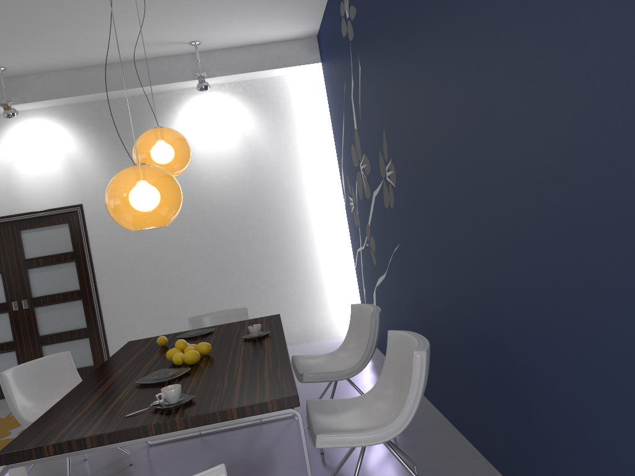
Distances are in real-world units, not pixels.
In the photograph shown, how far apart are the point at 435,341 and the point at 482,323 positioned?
913mm

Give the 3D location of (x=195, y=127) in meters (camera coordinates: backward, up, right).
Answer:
(-6.44, 1.29, -1.44)

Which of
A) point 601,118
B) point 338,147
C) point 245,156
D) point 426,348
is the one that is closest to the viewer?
point 601,118

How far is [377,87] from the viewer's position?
3952 mm

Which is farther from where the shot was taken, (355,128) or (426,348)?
(355,128)

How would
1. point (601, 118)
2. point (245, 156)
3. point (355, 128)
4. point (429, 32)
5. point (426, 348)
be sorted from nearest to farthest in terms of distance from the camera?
1. point (601, 118)
2. point (426, 348)
3. point (429, 32)
4. point (355, 128)
5. point (245, 156)

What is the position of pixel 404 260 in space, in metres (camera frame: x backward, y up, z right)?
(-4.05, -0.17, 0.64)

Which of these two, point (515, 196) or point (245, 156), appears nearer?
point (515, 196)

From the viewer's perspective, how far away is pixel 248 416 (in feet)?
6.89

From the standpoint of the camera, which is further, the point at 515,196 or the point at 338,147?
the point at 338,147

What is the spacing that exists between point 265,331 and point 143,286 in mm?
3428

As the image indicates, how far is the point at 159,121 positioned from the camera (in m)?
6.40

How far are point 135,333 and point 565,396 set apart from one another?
5368mm

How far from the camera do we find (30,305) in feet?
20.7

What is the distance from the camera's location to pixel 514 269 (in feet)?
7.43

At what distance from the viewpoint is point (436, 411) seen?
3.79 m

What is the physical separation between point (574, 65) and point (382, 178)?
265cm

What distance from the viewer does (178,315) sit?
6.46 metres

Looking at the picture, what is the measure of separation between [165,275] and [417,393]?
4.61m

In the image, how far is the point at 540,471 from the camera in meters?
2.34

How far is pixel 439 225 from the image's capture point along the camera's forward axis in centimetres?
311

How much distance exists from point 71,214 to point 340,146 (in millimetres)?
3199

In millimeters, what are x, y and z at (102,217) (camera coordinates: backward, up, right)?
(-6352, 233, -2482)
